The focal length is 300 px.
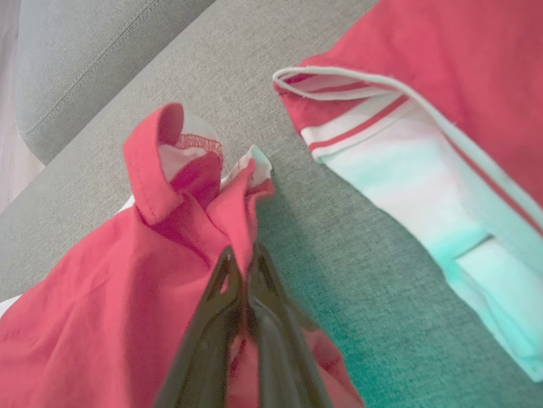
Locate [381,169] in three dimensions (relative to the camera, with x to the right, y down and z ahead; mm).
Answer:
(42, -13, 123)

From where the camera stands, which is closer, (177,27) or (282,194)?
(282,194)

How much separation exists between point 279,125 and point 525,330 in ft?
0.409

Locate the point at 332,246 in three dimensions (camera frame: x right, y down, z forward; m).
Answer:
(0.025, 0.018, 0.127)

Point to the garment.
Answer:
(104, 309)

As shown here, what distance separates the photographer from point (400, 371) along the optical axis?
0.105 meters

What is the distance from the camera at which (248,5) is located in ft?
0.682

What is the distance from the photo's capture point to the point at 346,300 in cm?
11.9

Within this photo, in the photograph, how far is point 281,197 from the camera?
144 mm

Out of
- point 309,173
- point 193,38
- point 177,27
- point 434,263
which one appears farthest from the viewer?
point 177,27

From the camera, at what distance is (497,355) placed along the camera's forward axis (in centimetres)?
9.7

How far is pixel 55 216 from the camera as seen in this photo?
0.759 ft

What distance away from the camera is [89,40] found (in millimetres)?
405

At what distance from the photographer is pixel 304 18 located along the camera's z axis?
0.584ft

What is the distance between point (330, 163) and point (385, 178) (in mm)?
25

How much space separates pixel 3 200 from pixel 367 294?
160.7cm

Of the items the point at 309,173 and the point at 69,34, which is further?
the point at 69,34

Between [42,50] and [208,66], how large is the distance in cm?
41.7
